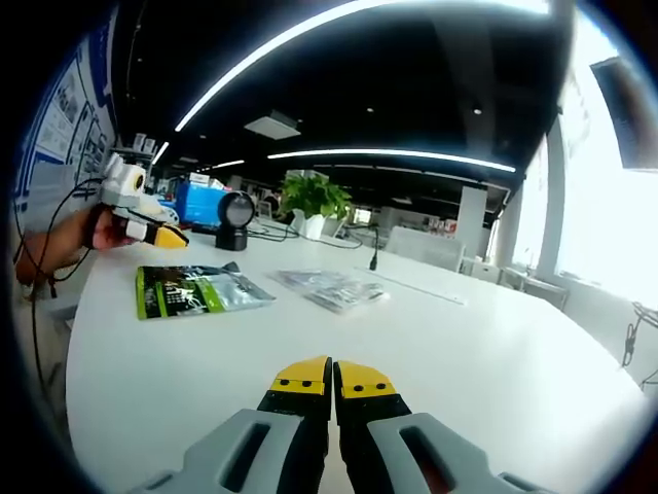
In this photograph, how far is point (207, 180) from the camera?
660 mm

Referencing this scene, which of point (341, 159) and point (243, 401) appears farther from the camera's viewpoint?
point (341, 159)

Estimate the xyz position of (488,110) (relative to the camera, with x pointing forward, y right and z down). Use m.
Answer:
(1.900, 1.931, -1.880)

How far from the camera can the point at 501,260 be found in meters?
3.714

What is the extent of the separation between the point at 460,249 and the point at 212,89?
3.842 metres

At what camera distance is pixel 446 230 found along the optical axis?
4.850 metres

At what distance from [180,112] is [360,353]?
17.914 feet

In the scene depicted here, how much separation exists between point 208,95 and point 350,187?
3.857 meters

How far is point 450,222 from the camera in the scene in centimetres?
482.8

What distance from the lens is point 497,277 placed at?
2.246 m

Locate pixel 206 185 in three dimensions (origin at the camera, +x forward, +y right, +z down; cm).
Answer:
(66.1, -50.1, -25.0)

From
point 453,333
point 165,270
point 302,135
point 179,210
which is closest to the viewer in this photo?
point 165,270

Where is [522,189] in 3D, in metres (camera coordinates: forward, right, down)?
(3.084, 3.605, -1.271)

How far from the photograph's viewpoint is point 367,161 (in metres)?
4.586

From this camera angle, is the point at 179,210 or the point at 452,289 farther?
the point at 179,210

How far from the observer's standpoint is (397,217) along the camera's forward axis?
503.7 centimetres

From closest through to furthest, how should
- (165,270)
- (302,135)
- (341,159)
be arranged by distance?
(165,270), (302,135), (341,159)

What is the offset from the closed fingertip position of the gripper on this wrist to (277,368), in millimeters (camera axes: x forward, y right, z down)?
(12, -59, 30)

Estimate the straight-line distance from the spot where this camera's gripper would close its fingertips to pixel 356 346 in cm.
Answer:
7.6

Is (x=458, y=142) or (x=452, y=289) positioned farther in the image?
(x=458, y=142)

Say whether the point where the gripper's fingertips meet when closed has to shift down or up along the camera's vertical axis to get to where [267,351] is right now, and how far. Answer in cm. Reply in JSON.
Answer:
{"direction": "down", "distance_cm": 2.5}

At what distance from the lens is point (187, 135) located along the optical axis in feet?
13.605

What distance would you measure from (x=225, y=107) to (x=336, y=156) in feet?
9.130

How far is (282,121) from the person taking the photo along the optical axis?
3.455 m

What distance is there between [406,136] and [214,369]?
13.340 ft

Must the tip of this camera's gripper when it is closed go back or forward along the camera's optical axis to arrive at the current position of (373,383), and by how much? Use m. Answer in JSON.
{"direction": "back", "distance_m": 0.050}

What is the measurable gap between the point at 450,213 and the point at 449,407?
5.501 meters
